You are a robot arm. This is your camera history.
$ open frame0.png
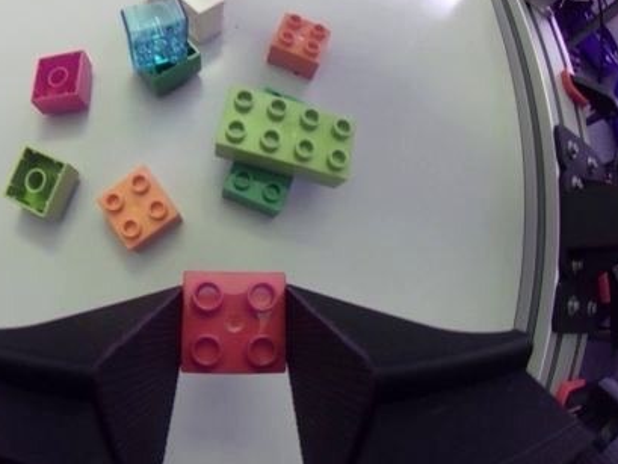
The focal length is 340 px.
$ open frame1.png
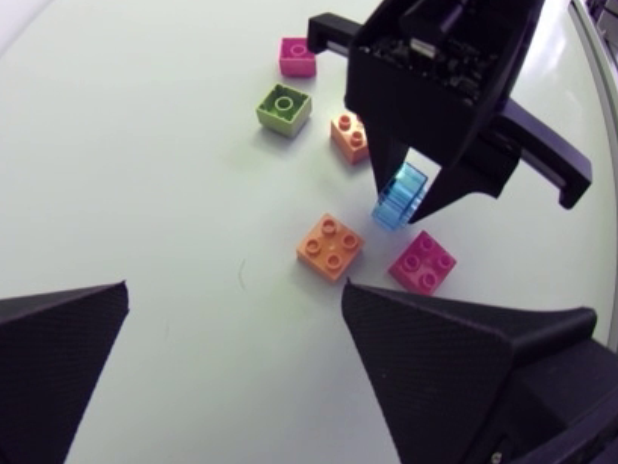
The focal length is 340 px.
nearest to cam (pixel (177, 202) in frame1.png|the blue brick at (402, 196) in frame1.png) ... blue brick at (402, 196) in frame1.png
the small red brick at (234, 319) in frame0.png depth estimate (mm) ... 90
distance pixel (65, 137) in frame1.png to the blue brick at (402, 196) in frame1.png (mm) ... 313
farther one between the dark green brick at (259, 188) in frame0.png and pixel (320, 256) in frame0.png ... pixel (320, 256) in frame0.png
